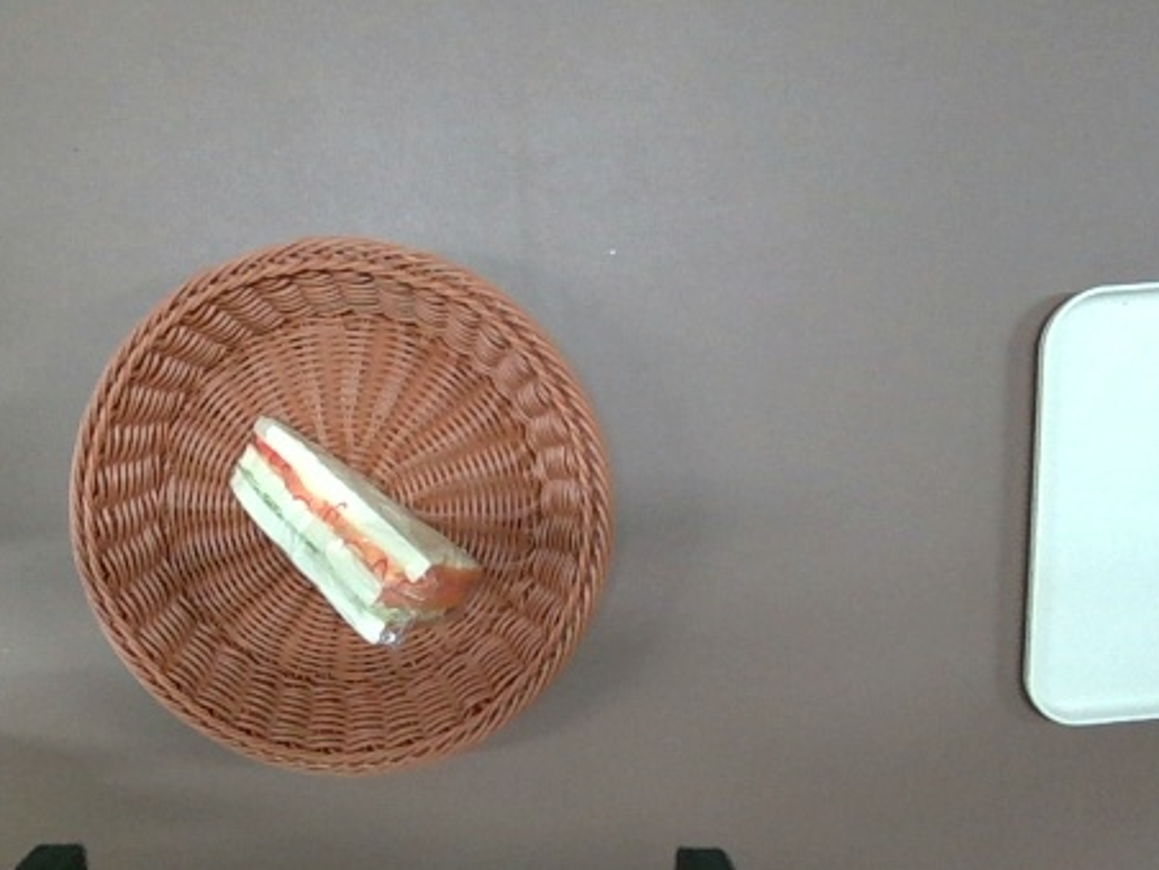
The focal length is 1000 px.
Question: Ignoring the half of the frame that the sandwich located at (350, 532) is in, which half remains to look at, right or left?
Answer: Right.

Question: Moving sideways at a steady speed, the basket located at (162, 624) would exit the picture quickest by heading which way, right or left?
Answer: Left.

